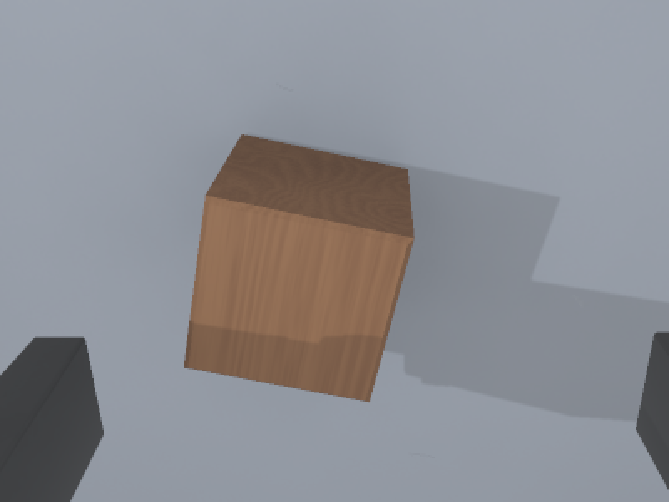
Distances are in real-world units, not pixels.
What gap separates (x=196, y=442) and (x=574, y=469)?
8.7cm

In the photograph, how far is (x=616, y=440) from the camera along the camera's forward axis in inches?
6.16

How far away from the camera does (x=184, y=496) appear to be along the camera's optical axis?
6.74 inches

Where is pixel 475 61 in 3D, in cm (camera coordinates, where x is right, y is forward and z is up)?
(2.5, 12.1, 3.3)

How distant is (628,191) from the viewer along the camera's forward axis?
130 mm

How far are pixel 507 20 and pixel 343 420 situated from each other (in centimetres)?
9.1

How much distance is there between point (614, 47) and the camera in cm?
11.8

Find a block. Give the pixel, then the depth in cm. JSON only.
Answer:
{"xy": [300, 268], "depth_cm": 10.6}

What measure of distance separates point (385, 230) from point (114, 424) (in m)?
0.092

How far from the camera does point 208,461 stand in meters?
0.166

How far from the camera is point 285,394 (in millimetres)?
156

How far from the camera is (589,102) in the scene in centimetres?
12.3

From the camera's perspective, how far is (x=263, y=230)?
0.103 metres

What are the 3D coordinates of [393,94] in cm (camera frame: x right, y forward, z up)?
(1.1, 12.4, 2.8)

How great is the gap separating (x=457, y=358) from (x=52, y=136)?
91mm
